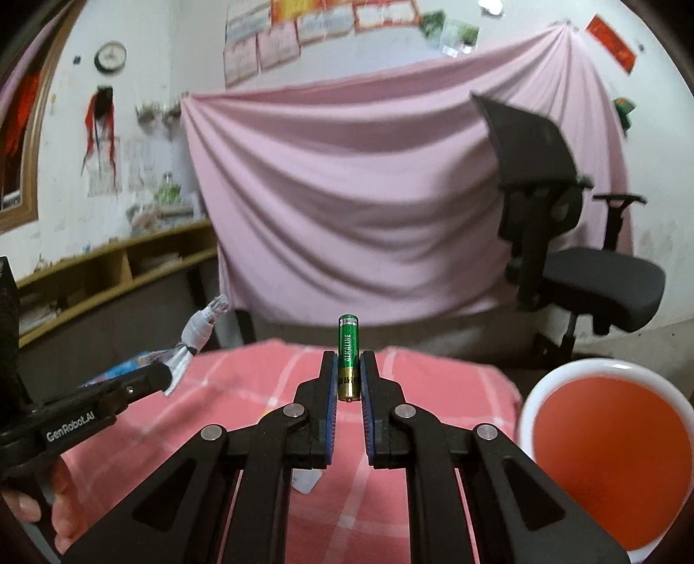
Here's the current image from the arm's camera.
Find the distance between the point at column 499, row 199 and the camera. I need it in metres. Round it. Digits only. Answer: 0.77
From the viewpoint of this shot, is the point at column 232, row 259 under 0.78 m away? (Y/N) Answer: N
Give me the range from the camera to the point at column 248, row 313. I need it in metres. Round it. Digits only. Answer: 1.23
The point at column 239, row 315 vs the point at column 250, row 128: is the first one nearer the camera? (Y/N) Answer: N
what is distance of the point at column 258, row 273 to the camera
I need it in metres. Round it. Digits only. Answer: 1.02
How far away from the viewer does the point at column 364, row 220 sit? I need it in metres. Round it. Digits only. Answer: 0.89
